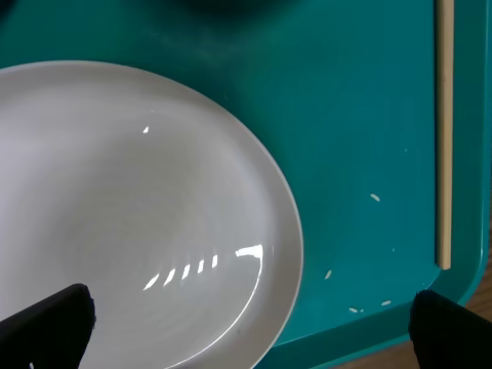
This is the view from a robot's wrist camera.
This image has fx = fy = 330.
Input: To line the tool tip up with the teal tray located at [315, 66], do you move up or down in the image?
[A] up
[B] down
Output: A
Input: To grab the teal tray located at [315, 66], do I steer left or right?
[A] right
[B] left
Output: A
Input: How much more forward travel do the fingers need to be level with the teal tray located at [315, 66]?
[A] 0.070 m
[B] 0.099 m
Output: B
